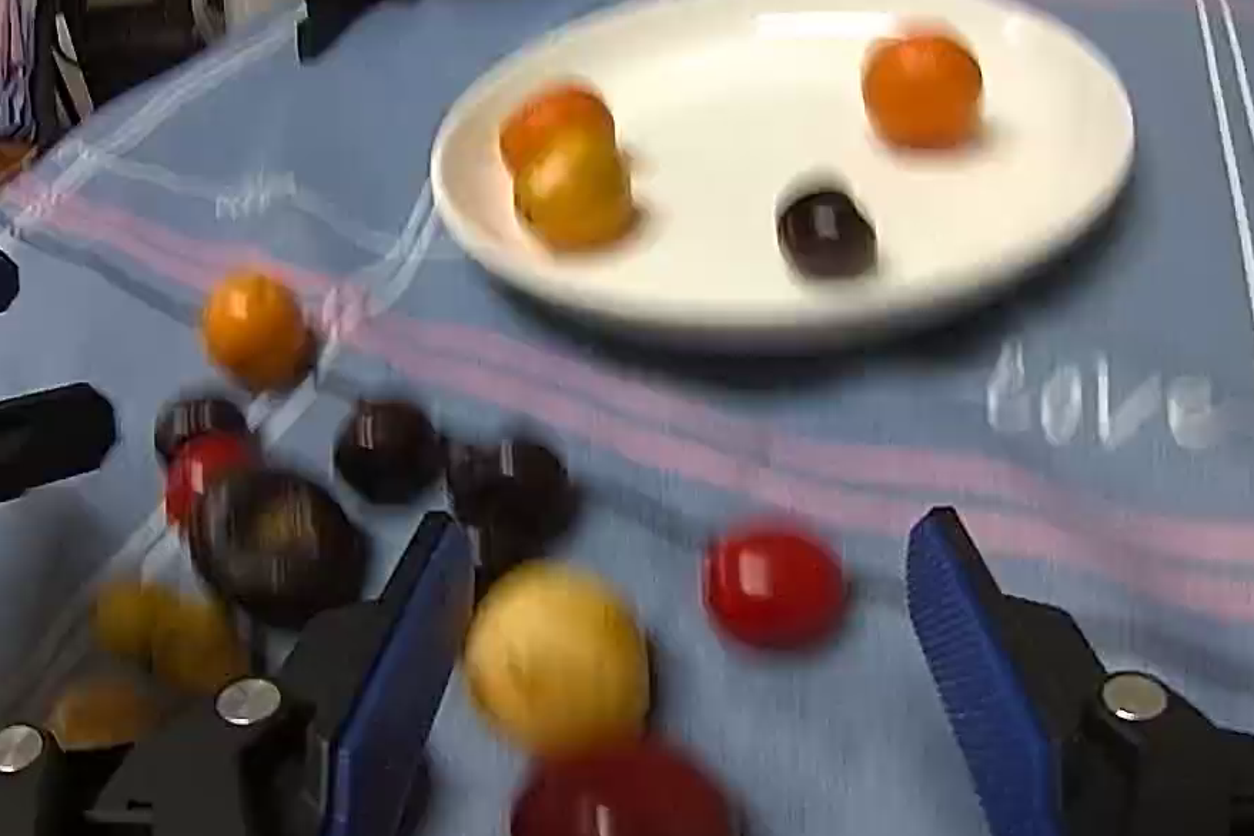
Which object lies further away from the lens, the white oval plate or the cherry tomato seen at [772, 585]? The white oval plate
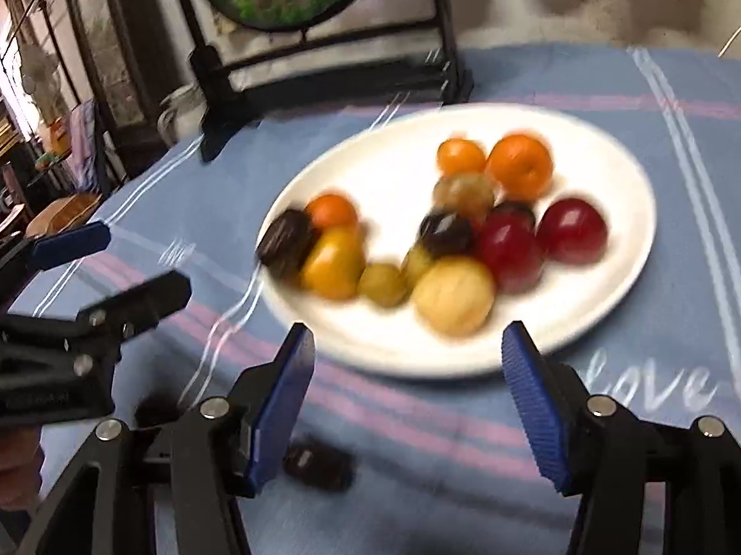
Which object lies further away from the lens, the white oval plate or the large dark round fruit seen at [570, 232]? The white oval plate
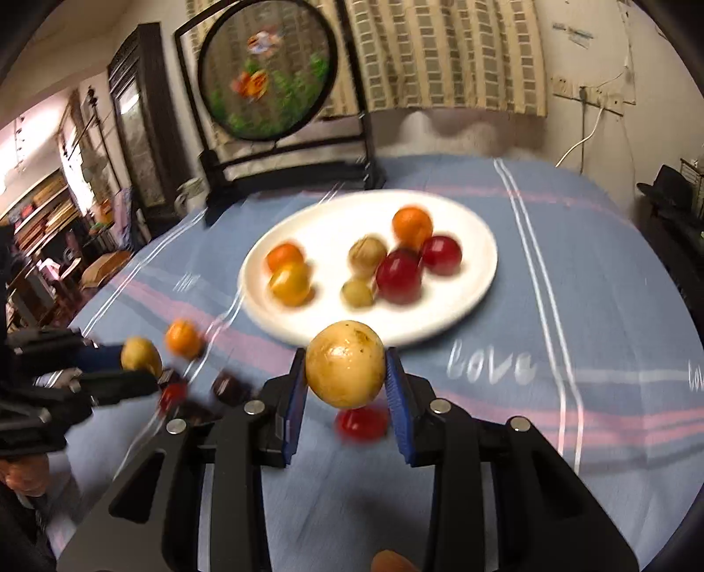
Which object lies further away from the lens, the small yellow fruit seen at [140, 354] or the black stand seen at [365, 171]? The black stand
